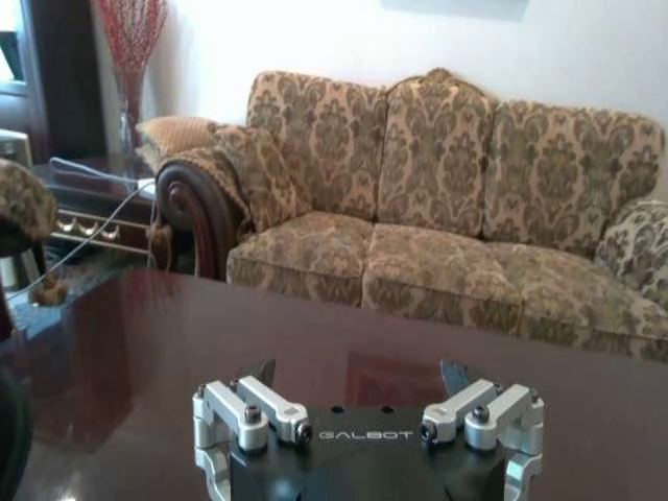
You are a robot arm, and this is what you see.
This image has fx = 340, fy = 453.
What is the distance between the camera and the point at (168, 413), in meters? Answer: 0.54
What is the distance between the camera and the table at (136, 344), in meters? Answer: 0.67
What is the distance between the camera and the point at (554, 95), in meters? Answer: 1.85
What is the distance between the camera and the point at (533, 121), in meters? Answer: 1.63
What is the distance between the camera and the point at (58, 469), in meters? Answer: 0.45
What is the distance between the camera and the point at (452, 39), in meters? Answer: 1.88
